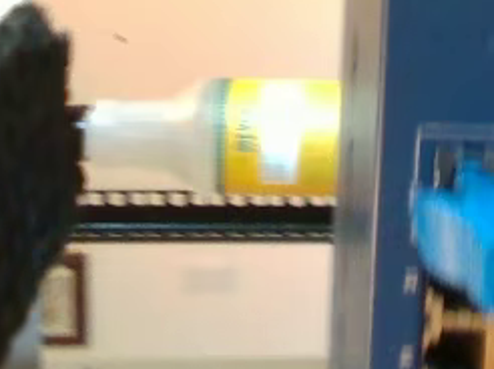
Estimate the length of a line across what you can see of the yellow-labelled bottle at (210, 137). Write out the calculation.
True size ≈ 6.1 cm
Endpoints: (210, 192), (212, 81)
Apparent size = √((212 − 210)² + (192 − 81)²) = 111 px
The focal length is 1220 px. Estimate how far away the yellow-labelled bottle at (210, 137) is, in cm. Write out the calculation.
Distance = focal length × true size ÷ apparent size = 1220 × 6.1 ÷ 111 = 67.0 cm
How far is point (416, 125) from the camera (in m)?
0.188
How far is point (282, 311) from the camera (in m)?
2.841
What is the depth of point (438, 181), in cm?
19.1
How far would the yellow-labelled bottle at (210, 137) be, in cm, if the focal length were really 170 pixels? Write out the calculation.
Distance = focal length × true size ÷ apparent size = 170 × 6.1 ÷ 111 = 9.3 cm
